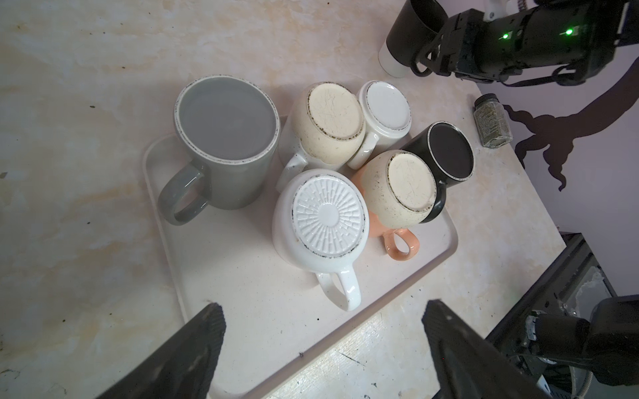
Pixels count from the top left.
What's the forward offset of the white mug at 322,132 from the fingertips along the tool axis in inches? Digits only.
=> 6.4
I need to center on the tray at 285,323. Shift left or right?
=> left
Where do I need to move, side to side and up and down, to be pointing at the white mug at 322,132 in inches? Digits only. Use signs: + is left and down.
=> -0.1, -1.4
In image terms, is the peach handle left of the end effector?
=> no
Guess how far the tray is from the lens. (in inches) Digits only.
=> 9.6
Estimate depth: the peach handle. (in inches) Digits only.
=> 10.8
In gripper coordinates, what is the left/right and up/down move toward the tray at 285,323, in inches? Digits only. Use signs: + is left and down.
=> 1.6, 5.7
